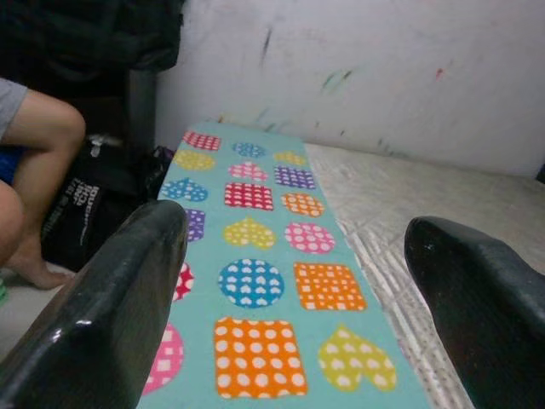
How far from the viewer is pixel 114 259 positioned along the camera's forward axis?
0.218 feet

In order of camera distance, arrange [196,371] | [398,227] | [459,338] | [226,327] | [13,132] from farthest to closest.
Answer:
[398,227] → [13,132] → [226,327] → [196,371] → [459,338]

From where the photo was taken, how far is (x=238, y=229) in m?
0.834

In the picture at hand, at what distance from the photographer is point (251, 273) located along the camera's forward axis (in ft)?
2.332

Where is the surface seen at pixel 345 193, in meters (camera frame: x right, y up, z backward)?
(0.224, 0.032, -1.135)

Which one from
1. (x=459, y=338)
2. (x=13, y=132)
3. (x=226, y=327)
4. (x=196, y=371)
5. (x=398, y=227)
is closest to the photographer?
(x=459, y=338)

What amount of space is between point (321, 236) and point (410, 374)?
1.262 feet

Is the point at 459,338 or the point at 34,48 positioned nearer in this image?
the point at 459,338

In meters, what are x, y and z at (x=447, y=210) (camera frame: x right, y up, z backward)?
(0.591, -0.022, -1.201)

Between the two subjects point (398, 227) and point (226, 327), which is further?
point (398, 227)

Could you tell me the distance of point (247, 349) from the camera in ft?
1.803

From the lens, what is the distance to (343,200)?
1.086 meters

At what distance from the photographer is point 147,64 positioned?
3.233 ft

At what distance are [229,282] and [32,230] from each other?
0.652 metres

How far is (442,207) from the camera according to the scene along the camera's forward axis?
1214 millimetres

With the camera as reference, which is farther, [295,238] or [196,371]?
[295,238]

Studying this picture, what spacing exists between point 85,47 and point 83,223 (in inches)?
20.21

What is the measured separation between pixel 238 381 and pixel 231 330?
9.1 centimetres

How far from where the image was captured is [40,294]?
1.054 m

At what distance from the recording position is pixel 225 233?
80.8 centimetres

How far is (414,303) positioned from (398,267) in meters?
0.116

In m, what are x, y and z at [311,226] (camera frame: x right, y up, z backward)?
(0.092, -0.059, -0.916)

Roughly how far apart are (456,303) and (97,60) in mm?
1103
